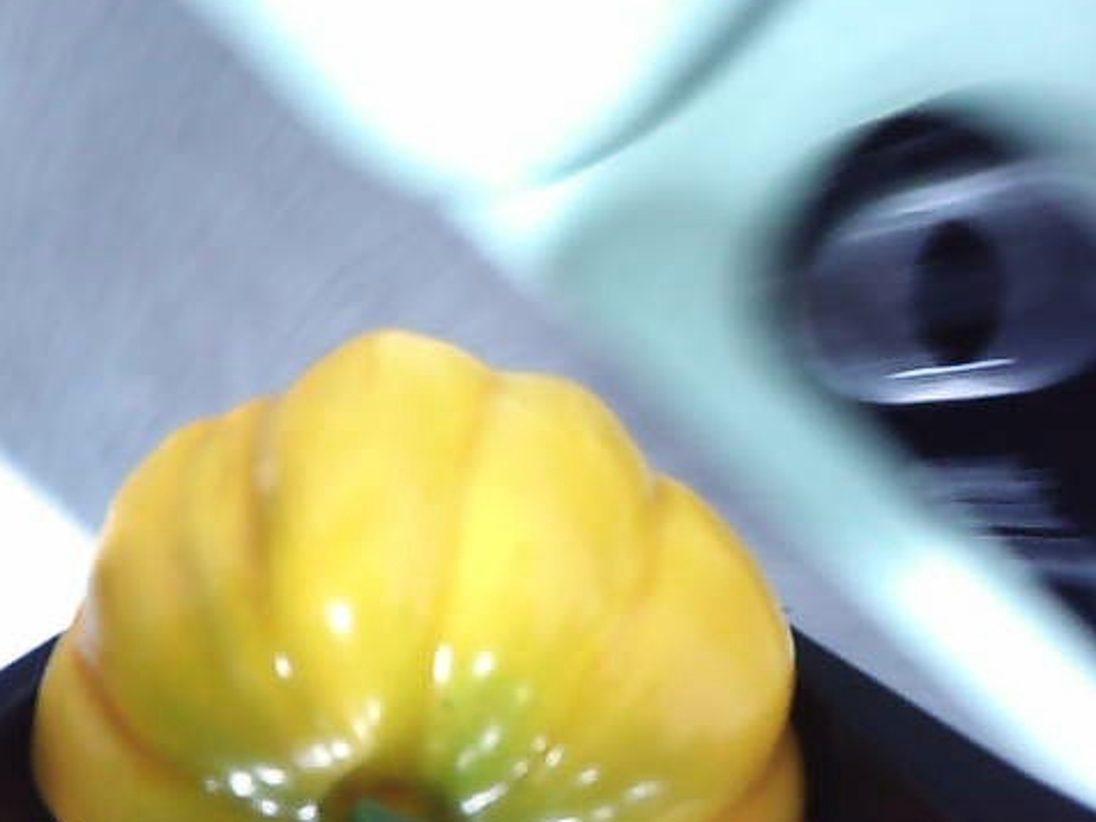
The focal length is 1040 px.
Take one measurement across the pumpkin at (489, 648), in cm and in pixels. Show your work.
True size ≈ 7.0 cm
Edges: (58, 648), (793, 648)
Apparent size = 793 − 58 = 735 px
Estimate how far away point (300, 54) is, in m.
0.16
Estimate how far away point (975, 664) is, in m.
0.19
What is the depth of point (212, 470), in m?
0.10
